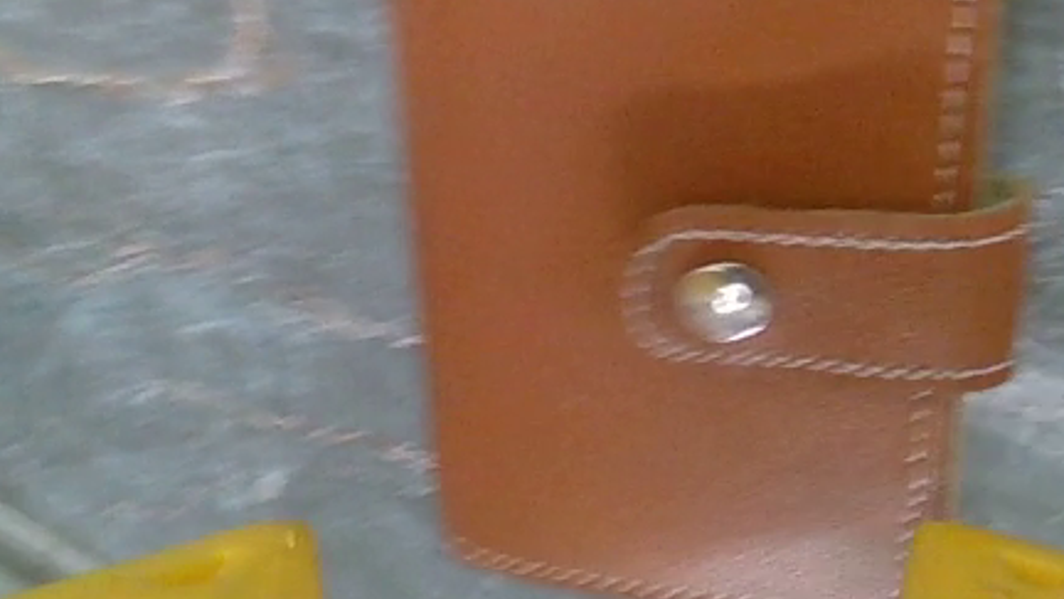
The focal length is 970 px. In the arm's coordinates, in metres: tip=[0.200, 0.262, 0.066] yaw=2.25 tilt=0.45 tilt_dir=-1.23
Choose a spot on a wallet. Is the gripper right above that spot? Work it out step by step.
Wallet: at (722, 252)
Going straight down, the gripper lands at: (721, 412)
Error right in the picture ~ 0.002 m
Error up in the picture ~ 0.024 m
Picture right, in the arm's axes = (cos(yaw), sin(yaw)) = (cos(2.25), sin(2.25)) = (-0.628, 0.778)
Picture up, in the arm's axes = (-sin(yaw), cos(yaw)) = (-0.778, -0.628)
Move = error right * picture right + error up * picture up = 0.002 * (-0.628, 0.778) + 0.024 * (-0.778, -0.628) = (-0.020, -0.014) m
Goal = tip + move = (0.200, 0.262) + (-0.020, -0.014) = (0.180, 0.248) m
Distance to move = sqrt((-0.020)**2 + (-0.014)**2) = 0.024 m
Lined up (within 0.02 m)? 0.024 >= 0.02, so no
